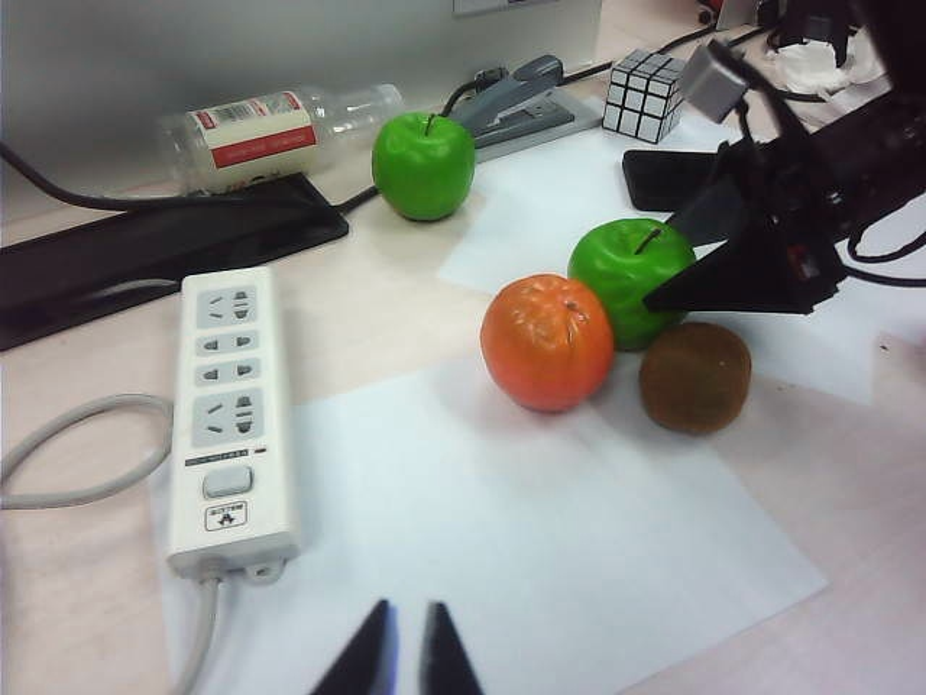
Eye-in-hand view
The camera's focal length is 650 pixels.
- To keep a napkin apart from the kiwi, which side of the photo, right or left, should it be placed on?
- Left
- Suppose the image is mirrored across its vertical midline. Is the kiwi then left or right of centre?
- Left
